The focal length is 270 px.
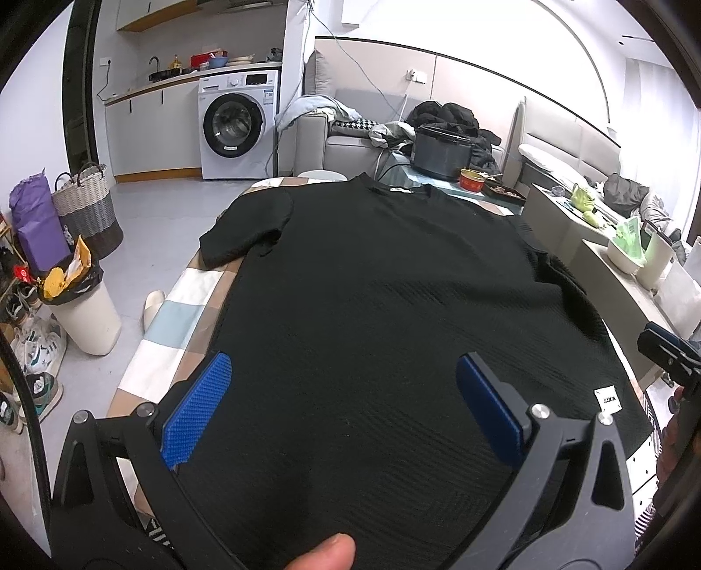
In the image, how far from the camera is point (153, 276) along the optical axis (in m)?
1.178

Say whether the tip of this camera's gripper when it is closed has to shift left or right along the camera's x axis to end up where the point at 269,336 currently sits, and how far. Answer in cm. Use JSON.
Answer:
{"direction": "left", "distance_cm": 8.7}

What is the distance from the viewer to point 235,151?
1969 mm

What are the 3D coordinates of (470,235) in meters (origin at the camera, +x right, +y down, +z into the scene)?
(0.294, -0.095, 0.577)

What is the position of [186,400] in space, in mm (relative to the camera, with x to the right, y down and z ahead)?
(-52, 41, 73)

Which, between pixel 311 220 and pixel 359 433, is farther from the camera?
pixel 311 220

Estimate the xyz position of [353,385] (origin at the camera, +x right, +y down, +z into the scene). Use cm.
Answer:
(1.1, 11.3, 26.8)

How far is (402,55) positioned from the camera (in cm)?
198.5

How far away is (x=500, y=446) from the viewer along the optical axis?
63 millimetres

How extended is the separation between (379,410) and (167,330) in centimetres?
27.6

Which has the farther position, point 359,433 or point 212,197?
point 212,197

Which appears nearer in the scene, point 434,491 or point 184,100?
point 434,491

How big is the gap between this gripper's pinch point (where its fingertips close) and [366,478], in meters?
0.155

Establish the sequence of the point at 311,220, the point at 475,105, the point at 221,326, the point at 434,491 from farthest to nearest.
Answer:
the point at 475,105 > the point at 311,220 > the point at 221,326 > the point at 434,491

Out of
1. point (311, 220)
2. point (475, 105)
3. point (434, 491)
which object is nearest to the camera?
point (434, 491)

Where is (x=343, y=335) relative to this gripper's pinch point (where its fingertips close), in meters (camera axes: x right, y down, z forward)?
(0.000, 0.035, 0.190)

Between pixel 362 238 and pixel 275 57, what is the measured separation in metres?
2.272

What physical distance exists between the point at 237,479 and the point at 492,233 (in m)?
0.707

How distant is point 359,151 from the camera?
1.814m

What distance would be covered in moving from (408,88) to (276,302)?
2.780m

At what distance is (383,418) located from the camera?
241 millimetres

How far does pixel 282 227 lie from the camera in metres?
0.494

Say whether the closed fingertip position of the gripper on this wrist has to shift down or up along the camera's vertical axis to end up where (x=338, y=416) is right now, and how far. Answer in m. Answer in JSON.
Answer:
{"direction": "down", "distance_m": 0.100}

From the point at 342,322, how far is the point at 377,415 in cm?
12.7

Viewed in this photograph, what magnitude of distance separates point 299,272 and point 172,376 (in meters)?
0.234

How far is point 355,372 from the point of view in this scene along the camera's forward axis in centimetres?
28.1

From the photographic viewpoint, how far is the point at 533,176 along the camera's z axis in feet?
7.472
